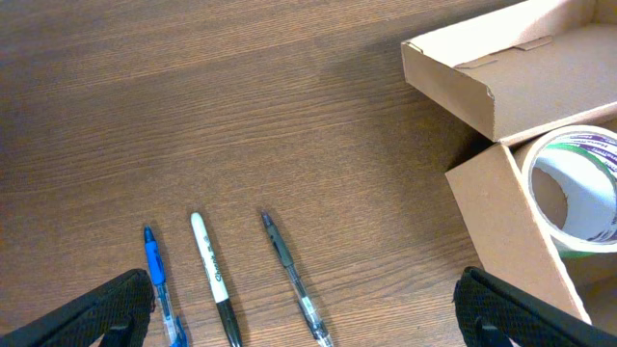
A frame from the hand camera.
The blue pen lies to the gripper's left.
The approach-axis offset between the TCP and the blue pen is 12 cm.
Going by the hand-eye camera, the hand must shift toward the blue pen down.
